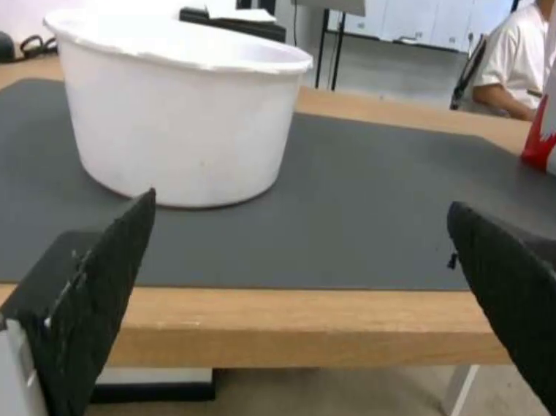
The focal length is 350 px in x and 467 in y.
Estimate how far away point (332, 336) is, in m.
0.239
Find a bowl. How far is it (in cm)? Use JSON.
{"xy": [178, 106], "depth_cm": 24.9}
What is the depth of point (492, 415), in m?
1.254
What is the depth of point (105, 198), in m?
0.291
